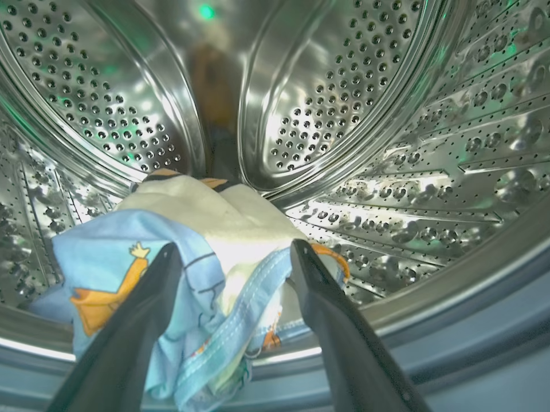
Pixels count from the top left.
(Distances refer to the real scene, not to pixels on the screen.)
- dist point [180, 186] to point [464, 119]: 10.6 inches.
- dist point [171, 49] to point [315, 67]: 6.3 inches.
- dist point [69, 339] to point [310, 351]: 4.6 inches.
- range to point [171, 49]: 10.8 inches.
